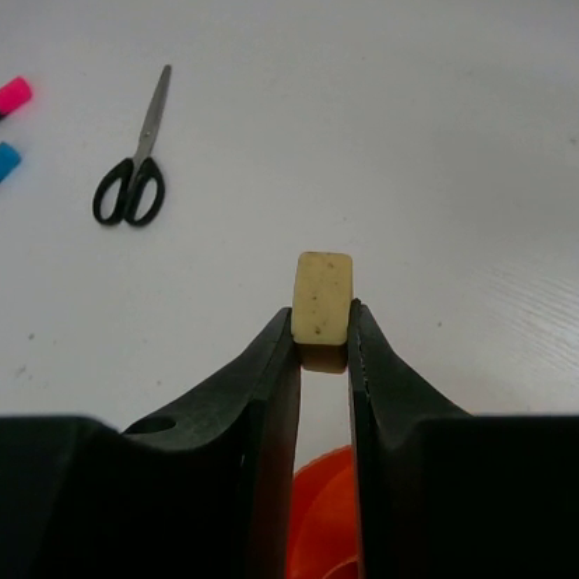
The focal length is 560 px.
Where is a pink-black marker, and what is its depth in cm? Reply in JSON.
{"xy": [2, 102], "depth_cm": 52.4}
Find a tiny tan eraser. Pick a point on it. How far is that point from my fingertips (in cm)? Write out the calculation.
Where the fingertips would meet: pixel (325, 318), depth ≈ 14.9 cm
Tiny tan eraser: pixel (322, 291), depth ≈ 12.7 cm
Forward = object depth - fingertip depth = 12.7 - 14.9 = -2.2 cm
Right of the fingertips ≈ 0.0 cm
Down from the fingertips ≈ -0.9 cm
Distance = √(forward² + right² + down²) = √((-2.2)² + 0.0² + (-0.9)²) = 2.4 cm
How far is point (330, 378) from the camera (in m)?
0.36
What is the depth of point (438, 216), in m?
0.38
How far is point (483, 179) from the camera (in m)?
0.38
